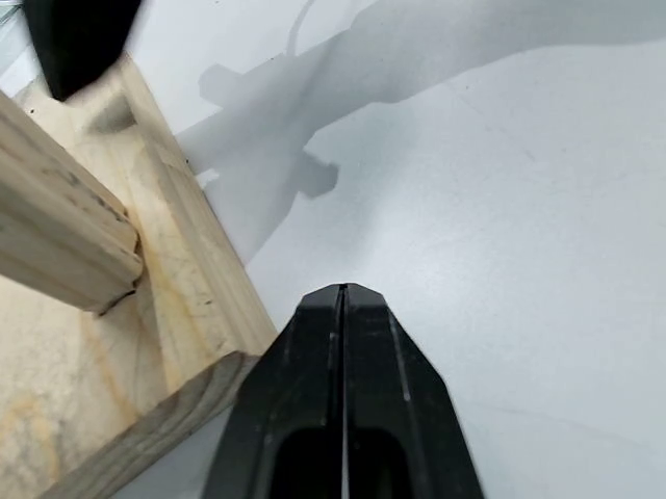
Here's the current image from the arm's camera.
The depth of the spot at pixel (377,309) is 8.5 centimeters.
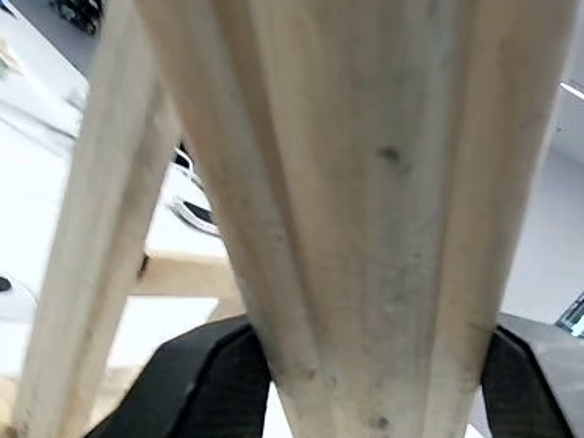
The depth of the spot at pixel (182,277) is 25.9 centimeters.
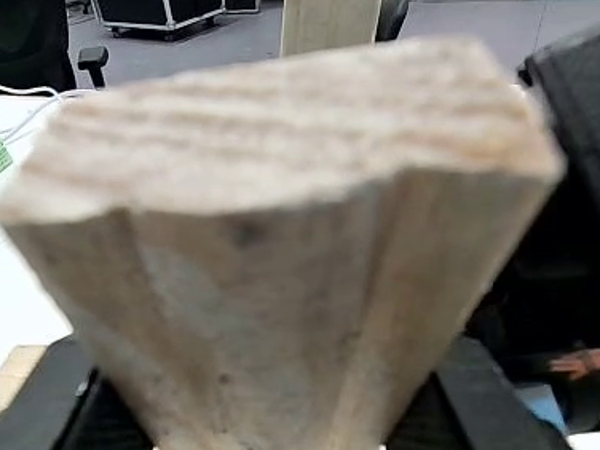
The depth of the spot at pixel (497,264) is 5.4 centimeters.
